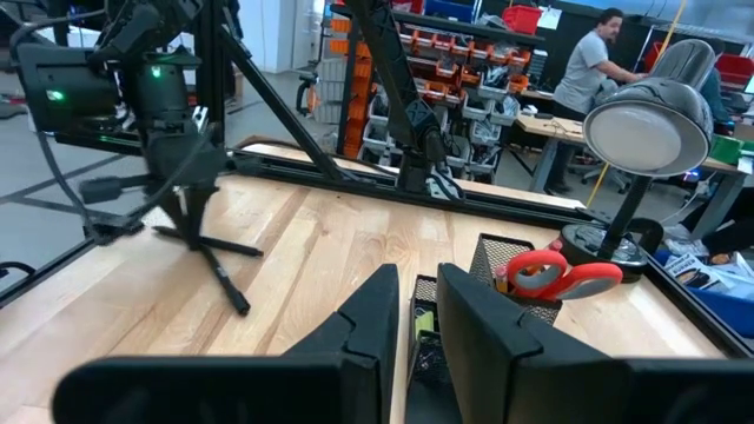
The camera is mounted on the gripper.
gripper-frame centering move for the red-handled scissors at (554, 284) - Right: 11 centimeters; down: 8 centimeters.
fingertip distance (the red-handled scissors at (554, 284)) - 19 centimeters.
